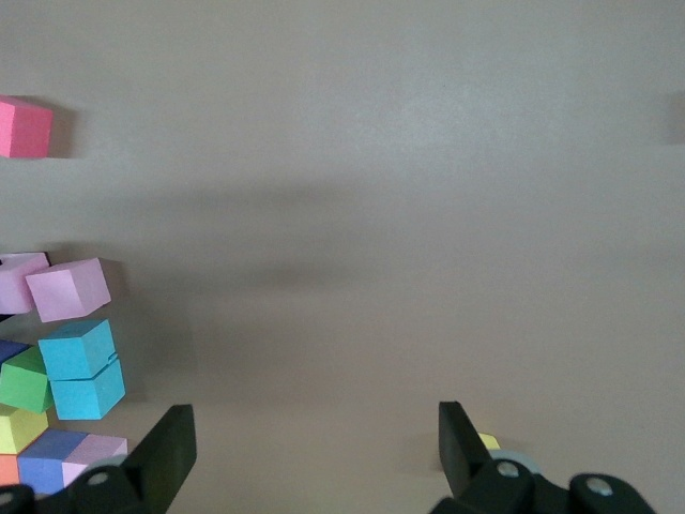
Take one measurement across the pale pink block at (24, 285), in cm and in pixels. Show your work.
Physical size ≈ 7.8 cm
Edges: (24, 254), (24, 312)
Size in pixels = 312 − 254 = 58 px
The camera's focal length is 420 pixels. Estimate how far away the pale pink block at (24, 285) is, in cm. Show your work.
Depth = focal length × physical size ÷ size in pixels = 420 × 7.8 ÷ 58 = 56.5 cm
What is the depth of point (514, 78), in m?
0.489
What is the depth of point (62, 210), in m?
0.547
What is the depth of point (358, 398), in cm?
60.0
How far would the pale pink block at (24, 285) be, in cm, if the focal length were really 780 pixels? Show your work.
Depth = focal length × physical size ÷ size in pixels = 780 × 7.8 ÷ 58 = 104.9 cm
